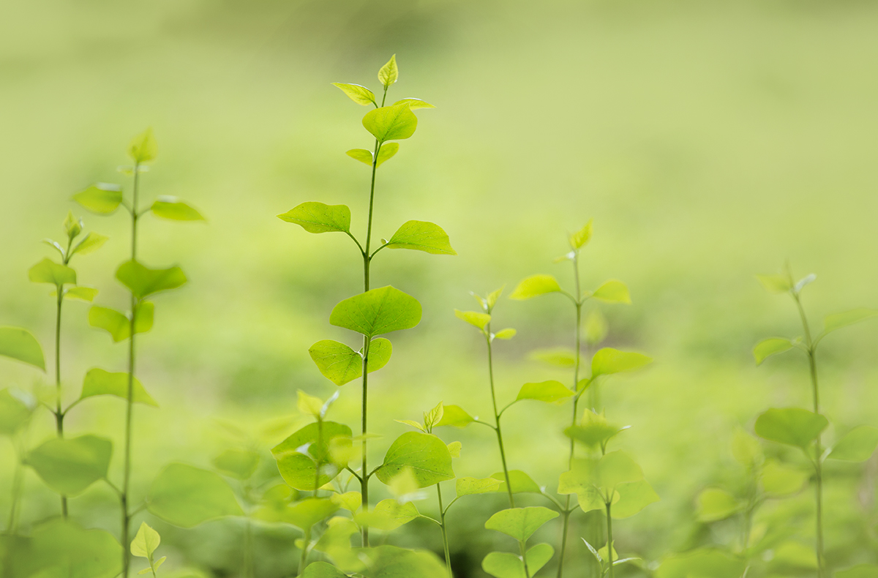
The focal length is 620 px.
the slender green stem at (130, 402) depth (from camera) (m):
0.270
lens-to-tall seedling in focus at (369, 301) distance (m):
0.280
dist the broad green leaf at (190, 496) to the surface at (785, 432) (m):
0.277
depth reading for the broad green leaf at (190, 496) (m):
0.266
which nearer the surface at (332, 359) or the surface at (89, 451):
surface at (89, 451)
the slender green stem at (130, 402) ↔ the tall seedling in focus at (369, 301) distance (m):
0.112
